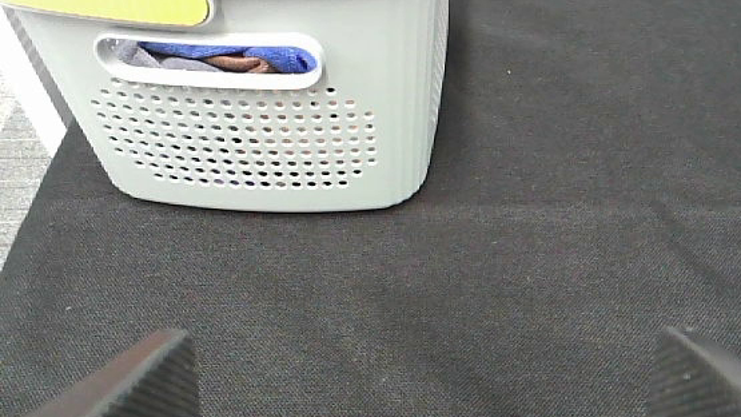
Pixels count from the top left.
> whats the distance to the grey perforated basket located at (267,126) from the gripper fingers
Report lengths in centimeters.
about 30.2 centimetres
